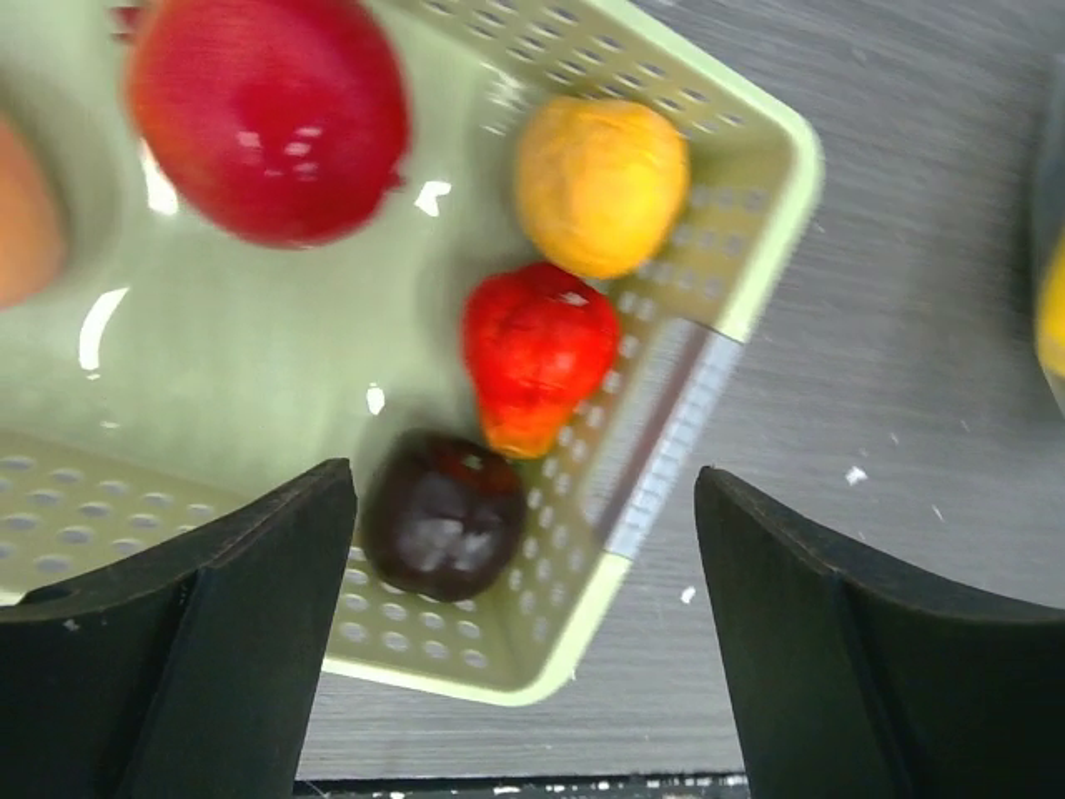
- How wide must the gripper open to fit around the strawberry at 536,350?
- I'd say 5.3 cm.
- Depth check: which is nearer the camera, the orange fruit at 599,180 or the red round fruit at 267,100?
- I'd say the red round fruit.
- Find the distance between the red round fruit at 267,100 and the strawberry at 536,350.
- Somewhere around 10.5 cm.
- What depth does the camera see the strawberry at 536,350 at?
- Approximately 21.7 cm.
